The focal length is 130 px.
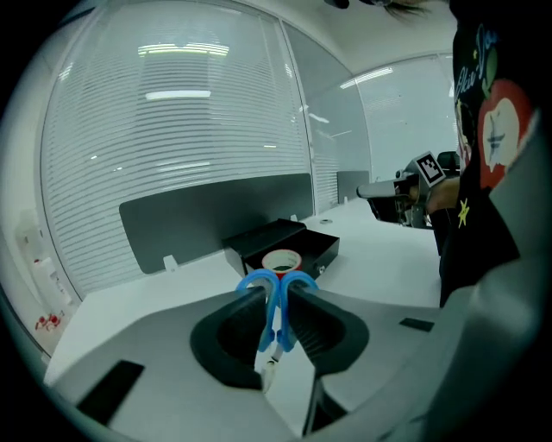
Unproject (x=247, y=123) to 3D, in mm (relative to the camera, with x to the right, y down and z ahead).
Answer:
(-112, -399, 465)

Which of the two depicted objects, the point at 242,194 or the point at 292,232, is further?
the point at 242,194

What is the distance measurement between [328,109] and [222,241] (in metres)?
1.079

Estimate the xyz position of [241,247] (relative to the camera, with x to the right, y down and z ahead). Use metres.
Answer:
(-0.086, 0.075, 0.331)

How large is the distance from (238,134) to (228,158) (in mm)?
113

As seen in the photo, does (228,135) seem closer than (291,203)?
Yes

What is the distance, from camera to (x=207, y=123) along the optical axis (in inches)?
14.94

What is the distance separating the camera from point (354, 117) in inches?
39.50

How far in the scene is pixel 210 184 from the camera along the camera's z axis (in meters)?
0.388

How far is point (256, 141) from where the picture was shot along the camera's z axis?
50.4 cm

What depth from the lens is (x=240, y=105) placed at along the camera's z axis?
16.98 inches

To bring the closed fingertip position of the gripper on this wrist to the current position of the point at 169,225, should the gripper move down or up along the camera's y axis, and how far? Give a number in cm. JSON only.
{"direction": "up", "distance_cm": 3.2}

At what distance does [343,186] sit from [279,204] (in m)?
0.618

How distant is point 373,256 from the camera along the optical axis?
0.306 meters

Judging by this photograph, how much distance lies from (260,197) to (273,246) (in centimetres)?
23.7

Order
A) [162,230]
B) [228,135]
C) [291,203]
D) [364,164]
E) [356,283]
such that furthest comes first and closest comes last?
1. [364,164]
2. [291,203]
3. [228,135]
4. [162,230]
5. [356,283]

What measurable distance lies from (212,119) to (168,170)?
0.244 meters

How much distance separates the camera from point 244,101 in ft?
1.432

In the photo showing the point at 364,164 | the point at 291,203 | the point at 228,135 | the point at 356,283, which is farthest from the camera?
the point at 364,164

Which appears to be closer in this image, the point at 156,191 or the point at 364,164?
the point at 156,191

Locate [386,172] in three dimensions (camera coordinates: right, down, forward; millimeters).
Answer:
(1351, -559, 1225)

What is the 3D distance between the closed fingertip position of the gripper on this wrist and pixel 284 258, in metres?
0.220

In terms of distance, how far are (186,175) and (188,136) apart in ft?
0.450

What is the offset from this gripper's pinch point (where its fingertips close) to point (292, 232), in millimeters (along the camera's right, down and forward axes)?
(49, -11, 280)

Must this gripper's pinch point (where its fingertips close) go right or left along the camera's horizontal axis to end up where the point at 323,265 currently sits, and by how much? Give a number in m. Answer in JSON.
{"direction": "right", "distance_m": 0.113}

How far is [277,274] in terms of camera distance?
0.805ft

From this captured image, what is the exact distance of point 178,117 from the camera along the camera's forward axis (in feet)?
1.035
